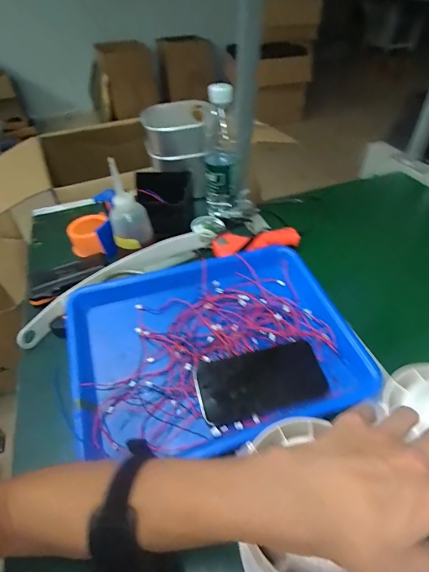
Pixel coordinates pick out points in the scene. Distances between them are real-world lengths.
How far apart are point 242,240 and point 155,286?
0.173 metres

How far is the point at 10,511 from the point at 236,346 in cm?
26.7

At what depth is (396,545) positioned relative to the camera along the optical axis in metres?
0.187

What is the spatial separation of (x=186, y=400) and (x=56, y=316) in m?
0.230

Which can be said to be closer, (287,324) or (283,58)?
(287,324)

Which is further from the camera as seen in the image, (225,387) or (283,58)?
(283,58)

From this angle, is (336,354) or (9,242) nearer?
(336,354)

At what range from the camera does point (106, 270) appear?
1.691 ft

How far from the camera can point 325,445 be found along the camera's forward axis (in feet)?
0.684

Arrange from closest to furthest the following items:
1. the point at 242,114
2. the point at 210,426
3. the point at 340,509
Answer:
the point at 340,509
the point at 210,426
the point at 242,114

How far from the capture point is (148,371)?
1.322 ft

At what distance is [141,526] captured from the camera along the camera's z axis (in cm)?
21.3

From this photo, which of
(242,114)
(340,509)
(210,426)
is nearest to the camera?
(340,509)

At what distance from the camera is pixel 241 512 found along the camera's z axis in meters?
0.188

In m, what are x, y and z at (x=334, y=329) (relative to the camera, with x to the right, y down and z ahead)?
(0.155, 0.057, 0.432)

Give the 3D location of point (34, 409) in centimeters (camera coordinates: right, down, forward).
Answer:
(-22.8, 15.6, 42.3)

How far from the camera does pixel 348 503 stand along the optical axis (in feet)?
0.610

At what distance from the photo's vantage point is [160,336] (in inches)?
16.75

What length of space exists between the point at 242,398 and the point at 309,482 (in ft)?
0.605

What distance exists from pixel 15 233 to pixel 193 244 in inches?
31.88

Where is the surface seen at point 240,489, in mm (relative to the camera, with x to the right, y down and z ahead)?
(15, 118, 194)

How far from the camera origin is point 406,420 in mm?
255

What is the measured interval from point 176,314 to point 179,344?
5.0 centimetres
